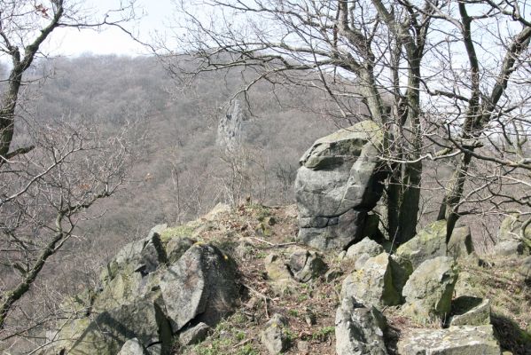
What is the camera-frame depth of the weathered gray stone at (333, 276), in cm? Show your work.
Edges: (324, 278), (341, 270)
Physical size across the line of sight ≈ 24.6 cm
Size in pixels = √((341 - 324)² + (278 - 270)²) = 19 px
Focal length ≈ 530 px
Distance = focal length · physical size / size in pixels = 530 · 24.6 / 19 = 686.2 cm
